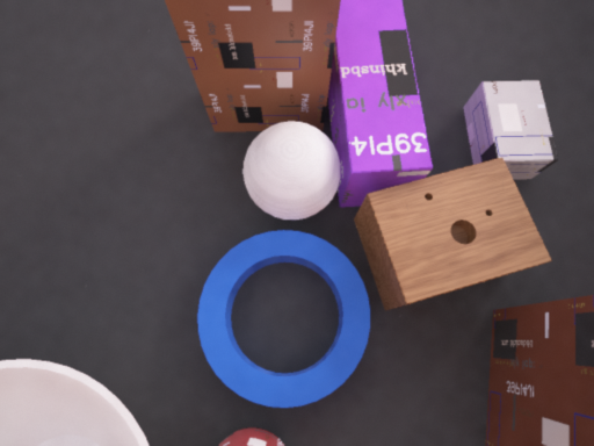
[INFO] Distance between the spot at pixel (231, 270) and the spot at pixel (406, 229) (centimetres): 11.5
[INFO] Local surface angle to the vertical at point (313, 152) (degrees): 65
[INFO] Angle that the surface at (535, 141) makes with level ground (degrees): 0
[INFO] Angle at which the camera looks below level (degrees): 73
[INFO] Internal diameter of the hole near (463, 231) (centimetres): 1.5
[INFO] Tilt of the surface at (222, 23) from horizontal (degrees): 90
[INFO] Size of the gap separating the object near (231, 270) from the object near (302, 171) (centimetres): 0.8
